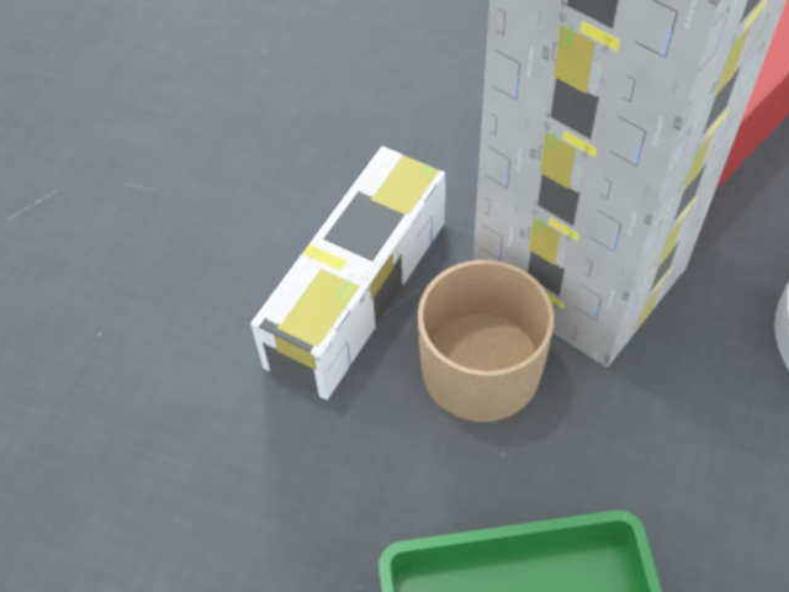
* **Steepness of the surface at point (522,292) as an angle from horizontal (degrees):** 89 deg
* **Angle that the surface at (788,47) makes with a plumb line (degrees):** 90 deg
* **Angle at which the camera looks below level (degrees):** 57 deg
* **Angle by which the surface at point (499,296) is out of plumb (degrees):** 2 deg
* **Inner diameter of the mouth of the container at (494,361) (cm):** 6.2 cm
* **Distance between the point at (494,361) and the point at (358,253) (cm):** 9.2 cm
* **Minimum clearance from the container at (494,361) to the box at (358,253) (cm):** 2.9 cm
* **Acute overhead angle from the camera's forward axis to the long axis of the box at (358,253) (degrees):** 32 deg
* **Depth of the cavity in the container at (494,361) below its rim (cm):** 4.6 cm
